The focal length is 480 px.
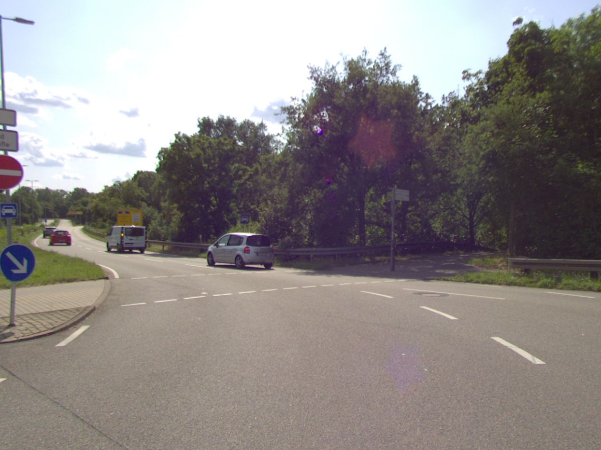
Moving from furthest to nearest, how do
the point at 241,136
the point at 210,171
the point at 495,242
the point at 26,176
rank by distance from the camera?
the point at 241,136 > the point at 495,242 > the point at 210,171 > the point at 26,176

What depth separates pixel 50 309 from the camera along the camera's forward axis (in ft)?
32.6

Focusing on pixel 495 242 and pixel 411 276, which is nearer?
pixel 411 276

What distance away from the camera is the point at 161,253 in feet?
123

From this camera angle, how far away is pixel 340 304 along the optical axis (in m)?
9.96

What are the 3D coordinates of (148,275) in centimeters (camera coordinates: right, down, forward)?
(-544, 178, 1774)

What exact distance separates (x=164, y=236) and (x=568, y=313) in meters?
44.6

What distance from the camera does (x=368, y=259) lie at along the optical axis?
24708 mm

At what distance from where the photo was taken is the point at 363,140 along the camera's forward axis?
76.4 ft

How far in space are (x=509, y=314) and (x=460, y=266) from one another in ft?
41.6

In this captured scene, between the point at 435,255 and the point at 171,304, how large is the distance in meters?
20.7

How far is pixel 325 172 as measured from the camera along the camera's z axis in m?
25.1

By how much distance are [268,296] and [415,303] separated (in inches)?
135

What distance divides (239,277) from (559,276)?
1036 centimetres

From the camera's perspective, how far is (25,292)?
13170 mm

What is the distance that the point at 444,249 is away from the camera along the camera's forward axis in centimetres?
3155

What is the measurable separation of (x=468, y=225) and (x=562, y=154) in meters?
15.8

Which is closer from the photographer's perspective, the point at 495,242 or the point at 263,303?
the point at 263,303

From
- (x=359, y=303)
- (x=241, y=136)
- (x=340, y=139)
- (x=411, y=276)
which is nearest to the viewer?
(x=359, y=303)

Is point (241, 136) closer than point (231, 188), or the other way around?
point (231, 188)

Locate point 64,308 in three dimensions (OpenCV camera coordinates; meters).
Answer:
(-4.76, 1.65, 10.06)

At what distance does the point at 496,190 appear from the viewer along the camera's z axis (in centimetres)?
1965

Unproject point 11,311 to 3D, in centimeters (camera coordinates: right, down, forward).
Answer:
(-555, 163, 967)
